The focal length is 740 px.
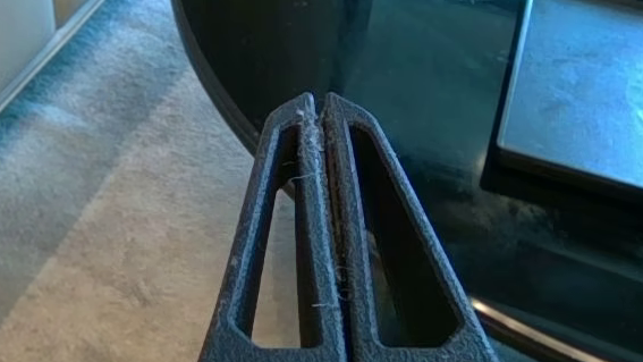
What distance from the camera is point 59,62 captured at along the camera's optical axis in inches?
46.94

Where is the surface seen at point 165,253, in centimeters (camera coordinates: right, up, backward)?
(-20.8, -9.6, -96.0)

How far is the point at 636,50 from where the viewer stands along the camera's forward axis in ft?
1.990

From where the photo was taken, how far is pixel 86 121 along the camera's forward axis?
1106mm

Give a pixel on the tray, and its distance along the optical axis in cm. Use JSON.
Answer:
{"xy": [618, 93], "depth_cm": 56.9}

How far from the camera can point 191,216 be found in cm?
100.4

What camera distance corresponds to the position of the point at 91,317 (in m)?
0.888

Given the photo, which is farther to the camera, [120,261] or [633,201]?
[120,261]

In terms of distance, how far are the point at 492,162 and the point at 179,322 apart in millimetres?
516

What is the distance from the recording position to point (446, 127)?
531 mm

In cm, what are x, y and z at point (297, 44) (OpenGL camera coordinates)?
(-2.0, 10.6, -57.5)

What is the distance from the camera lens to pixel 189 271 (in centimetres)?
94.5

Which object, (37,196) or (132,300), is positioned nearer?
(132,300)

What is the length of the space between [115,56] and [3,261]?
42.3cm

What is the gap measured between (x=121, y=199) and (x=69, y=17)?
11.17 inches

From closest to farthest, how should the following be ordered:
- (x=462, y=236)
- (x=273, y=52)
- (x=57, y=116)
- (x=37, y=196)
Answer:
(x=462, y=236) < (x=273, y=52) < (x=37, y=196) < (x=57, y=116)

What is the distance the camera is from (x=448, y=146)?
1.700 feet

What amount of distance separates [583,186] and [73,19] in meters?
0.825
